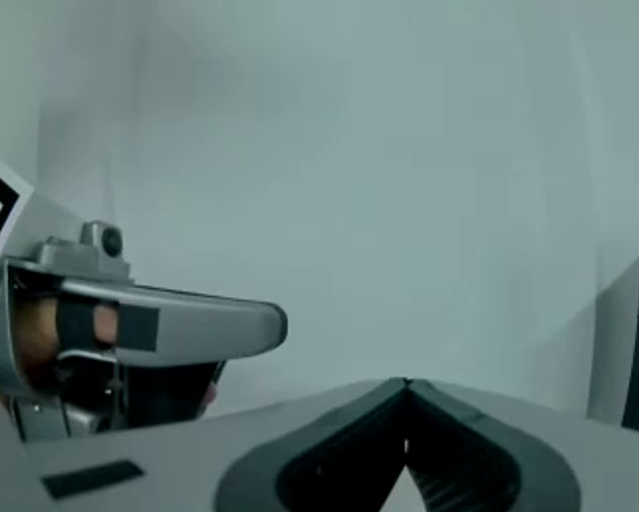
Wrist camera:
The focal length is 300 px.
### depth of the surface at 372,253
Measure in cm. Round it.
51 cm

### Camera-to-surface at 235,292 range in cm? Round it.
44 cm

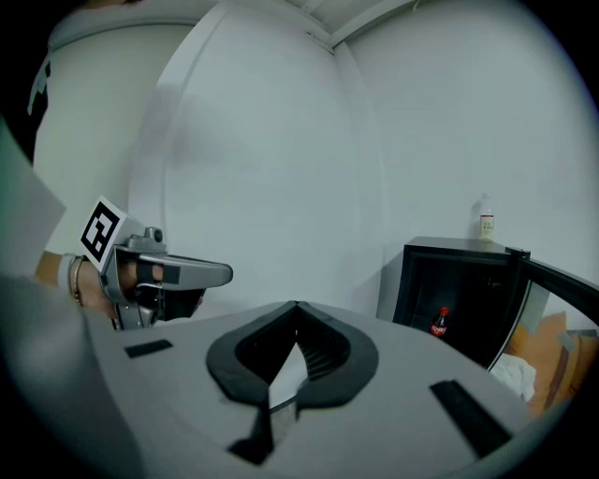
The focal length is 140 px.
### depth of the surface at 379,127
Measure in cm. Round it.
69 cm

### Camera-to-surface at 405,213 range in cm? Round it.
67 cm

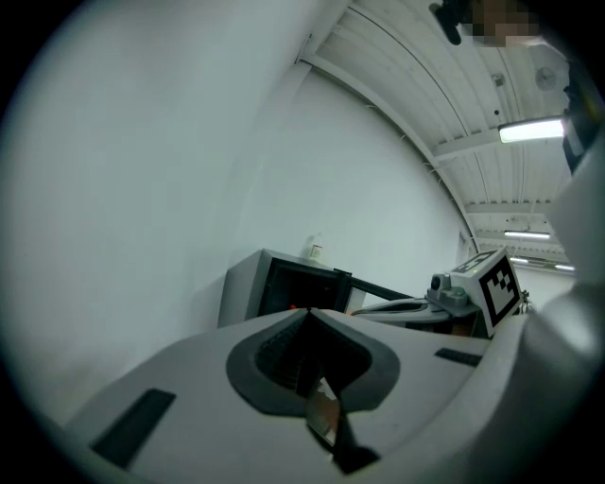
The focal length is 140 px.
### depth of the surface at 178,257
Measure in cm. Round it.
54 cm

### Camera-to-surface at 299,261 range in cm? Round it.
67 cm

